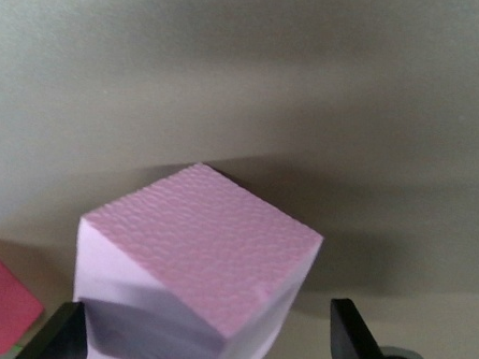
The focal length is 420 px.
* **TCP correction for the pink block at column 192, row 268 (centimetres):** left by 0, up by 3
